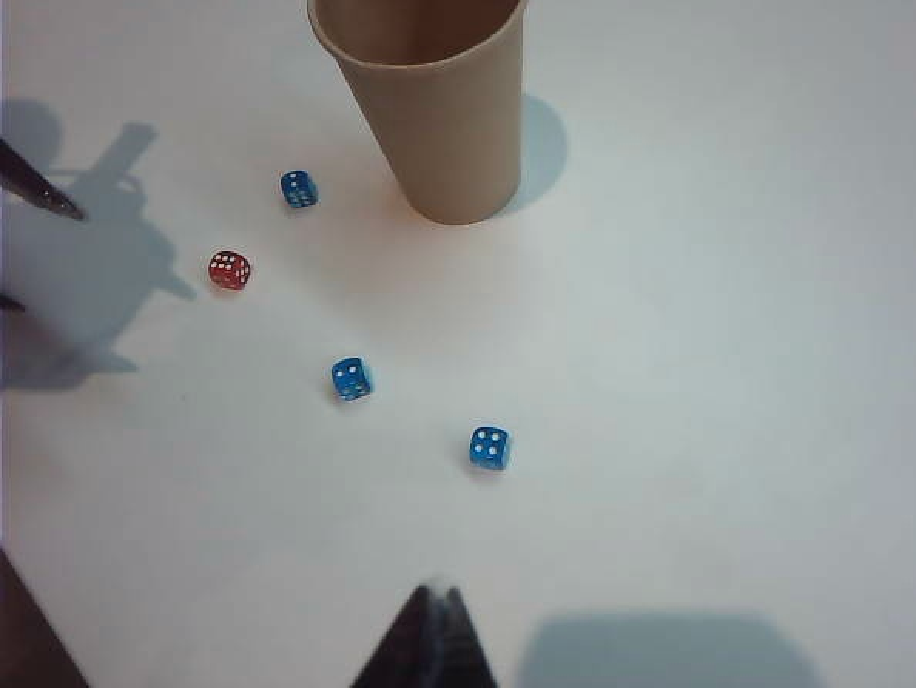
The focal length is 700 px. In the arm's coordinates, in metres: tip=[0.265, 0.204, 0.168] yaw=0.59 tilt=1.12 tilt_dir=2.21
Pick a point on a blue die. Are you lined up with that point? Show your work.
Blue die: pixel (491, 441)
Going straight down, the gripper lands at: (516, 684)
Offset right in the image ≈ -0.009 m
Offset up in the image ≈ 0.071 m
Image right, in the arm's axes = (cos(yaw), sin(yaw)) = (cos(0.59), sin(0.59)) = (0.831, 0.556)
Image up, in the arm's axes = (-sin(yaw), cos(yaw)) = (-0.556, 0.831)
Move = offset right · image right + offset up · image up = -0.009 · (0.831, 0.556) + 0.071 · (-0.556, 0.831) = (-0.047, 0.054) m
New position = tip + move = (0.265, 0.204) + (-0.047, 0.054) = (0.218, 0.258) m
Length of the move = √((-0.047)² + 0.054²) = 0.072 m
Lined up (within 0.02 m)? 0.072 ≥ 0.02, so no
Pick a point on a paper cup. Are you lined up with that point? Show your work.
Paper cup: pixel (420, 23)
Going straight down, the gripper lands at: (516, 684)
Offset right in the image ≈ -0.036 m
Offset up in the image ≈ 0.223 m
Image right, in the arm's axes = (cos(yaw), sin(yaw)) = (cos(0.59), sin(0.59)) = (0.831, 0.556)
Image up, in the arm's axes = (-sin(yaw), cos(yaw)) = (-0.556, 0.831)
Move = offset right · image right + offset up · image up = -0.036 · (0.831, 0.556) + 0.223 · (-0.556, 0.831) = (-0.154, 0.165) m
New position = tip + move = (0.265, 0.204) + (-0.154, 0.165) = (0.111, 0.369) m
Length of the move = √((-0.154)² + 0.165²) = 0.226 m
Lined up (within 0.02 m)? 0.226 ≥ 0.02, so no
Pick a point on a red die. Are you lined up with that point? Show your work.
Red die: pixel (227, 267)
Going straight down, the gripper lands at: (516, 684)
Offset right in the image ≈ -0.119 m
Offset up in the image ≈ 0.147 m
Image right, in the arm's axes = (cos(yaw), sin(yaw)) = (cos(0.59), sin(0.59)) = (0.831, 0.556)
Image up, in the arm's axes = (-sin(yaw), cos(yaw)) = (-0.556, 0.831)
Move = offset right · image right + offset up · image up = -0.119 · (0.831, 0.556) + 0.147 · (-0.556, 0.831) = (-0.181, 0.056) m
New position = tip + move = (0.265, 0.204) + (-0.181, 0.056) = (0.084, 0.260) m
Length of the move = √((-0.181)² + 0.056²) = 0.189 m
Lined up (within 0.02 m)? 0.189 ≥ 0.02, so no
